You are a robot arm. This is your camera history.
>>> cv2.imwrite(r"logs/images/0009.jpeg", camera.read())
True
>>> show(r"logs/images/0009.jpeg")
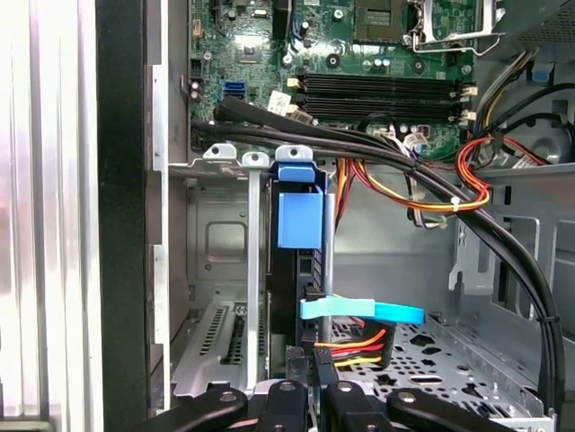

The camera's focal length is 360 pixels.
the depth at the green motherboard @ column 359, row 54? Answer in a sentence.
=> The green motherboard @ column 359, row 54 lies at roughly 11.9 inches from the camera.
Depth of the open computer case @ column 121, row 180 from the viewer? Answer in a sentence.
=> The z-distance from the camera to the open computer case @ column 121, row 180 is 5.7 inches.
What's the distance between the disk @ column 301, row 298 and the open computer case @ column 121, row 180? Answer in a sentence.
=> The disk @ column 301, row 298 and the open computer case @ column 121, row 180 sit about 3.8 inches from each other.
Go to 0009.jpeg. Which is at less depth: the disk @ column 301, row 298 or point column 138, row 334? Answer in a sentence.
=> Comparing how far the disk @ column 301, row 298 and point column 138, row 334 are from the camera, the nearer is point column 138, row 334.
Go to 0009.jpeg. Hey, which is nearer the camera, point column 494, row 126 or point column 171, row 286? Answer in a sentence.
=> Out of point column 494, row 126 and point column 171, row 286, closest to the camera is point column 171, row 286.
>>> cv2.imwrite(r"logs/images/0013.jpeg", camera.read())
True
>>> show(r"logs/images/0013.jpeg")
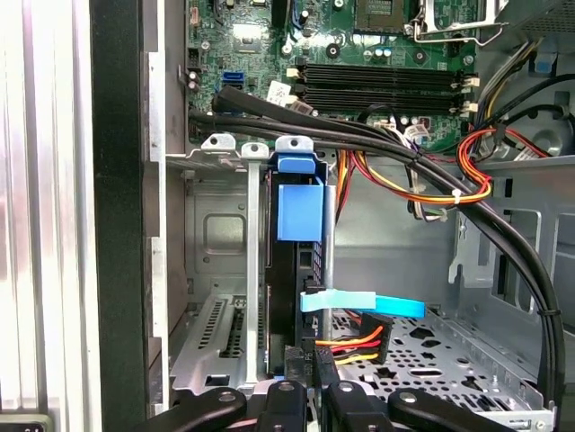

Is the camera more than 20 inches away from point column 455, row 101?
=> No.
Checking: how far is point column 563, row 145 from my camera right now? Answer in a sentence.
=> The camera is separated from point column 563, row 145 by 12.7 inches.
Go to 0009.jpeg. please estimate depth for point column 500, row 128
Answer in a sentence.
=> The distance between the lens and point column 500, row 128 is 12.5 inches.
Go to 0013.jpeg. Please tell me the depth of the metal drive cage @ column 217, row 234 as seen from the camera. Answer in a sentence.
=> The metal drive cage @ column 217, row 234 appears at a camera distance of 12.5 inches.
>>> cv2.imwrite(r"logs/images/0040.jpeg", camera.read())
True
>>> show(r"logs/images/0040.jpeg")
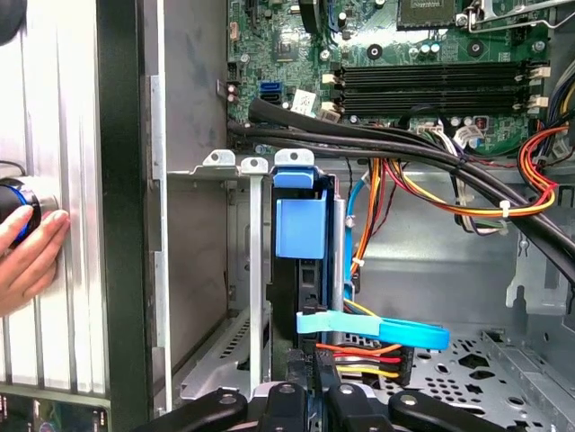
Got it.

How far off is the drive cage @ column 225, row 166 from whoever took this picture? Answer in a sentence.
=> From the viewpoint of this photo, the drive cage @ column 225, row 166 is 6.5 inches away.
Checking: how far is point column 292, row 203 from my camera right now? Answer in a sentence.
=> Seen from the camera, point column 292, row 203 lies at a depth of 6.2 inches.
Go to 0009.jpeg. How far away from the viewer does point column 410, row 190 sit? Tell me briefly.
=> The depth of point column 410, row 190 is 10.4 inches.
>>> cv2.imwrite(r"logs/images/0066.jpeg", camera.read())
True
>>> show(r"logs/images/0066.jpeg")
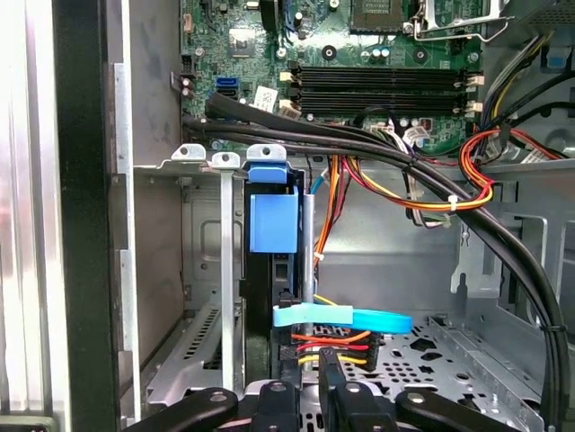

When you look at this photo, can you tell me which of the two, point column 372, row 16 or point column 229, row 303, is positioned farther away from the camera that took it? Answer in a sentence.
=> Of point column 372, row 16 and point column 229, row 303, the one sitting further away is point column 372, row 16.
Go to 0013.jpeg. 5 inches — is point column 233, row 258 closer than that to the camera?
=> No.
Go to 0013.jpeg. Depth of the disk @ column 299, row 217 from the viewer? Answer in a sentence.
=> Along the camera's viewing axis, the disk @ column 299, row 217 is 6.5 inches out.
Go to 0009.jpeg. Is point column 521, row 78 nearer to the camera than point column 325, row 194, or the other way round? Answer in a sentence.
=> Point column 325, row 194 and point column 521, row 78 differ in depth, and the closer of them is point column 325, row 194.
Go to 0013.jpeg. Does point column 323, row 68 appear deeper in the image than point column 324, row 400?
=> Yes.
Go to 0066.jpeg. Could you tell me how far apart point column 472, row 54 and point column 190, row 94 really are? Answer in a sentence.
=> From point column 472, row 54 to point column 190, row 94 it is 9.1 inches.
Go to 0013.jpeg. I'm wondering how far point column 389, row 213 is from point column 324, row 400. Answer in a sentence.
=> The distance from point column 324, row 400 to point column 389, row 213 is 9.5 inches.
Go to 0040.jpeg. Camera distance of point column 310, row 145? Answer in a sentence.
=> From where the picture was taken, point column 310, row 145 is about 8.8 inches away.
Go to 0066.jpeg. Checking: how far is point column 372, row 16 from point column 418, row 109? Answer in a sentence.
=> From point column 372, row 16 to point column 418, row 109 it is 3.3 inches.
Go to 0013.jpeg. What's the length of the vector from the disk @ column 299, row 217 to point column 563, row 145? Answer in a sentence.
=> The estimated distance from point column 563, row 145 to the disk @ column 299, row 217 is 11.9 inches.
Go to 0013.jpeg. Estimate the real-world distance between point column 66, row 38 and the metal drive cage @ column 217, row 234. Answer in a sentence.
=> Point column 66, row 38 and the metal drive cage @ column 217, row 234 sit about 8.1 inches from each other.
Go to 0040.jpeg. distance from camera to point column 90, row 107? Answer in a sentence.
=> The distance between the lens and point column 90, row 107 is 13.3 inches.
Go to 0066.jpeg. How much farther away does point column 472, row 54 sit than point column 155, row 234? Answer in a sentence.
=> Along the optical axis, point column 472, row 54 lies beyond point column 155, row 234 by 1.6 inches.
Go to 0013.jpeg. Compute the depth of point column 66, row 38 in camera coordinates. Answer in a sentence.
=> The range from the camera to point column 66, row 38 is 11.6 inches.
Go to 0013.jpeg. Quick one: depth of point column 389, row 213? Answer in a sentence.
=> Measured from the camera, point column 389, row 213 is 13.0 inches away.
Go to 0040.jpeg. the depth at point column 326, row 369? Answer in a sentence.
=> Looking through the camera, point column 326, row 369 is about 5.1 inches away.
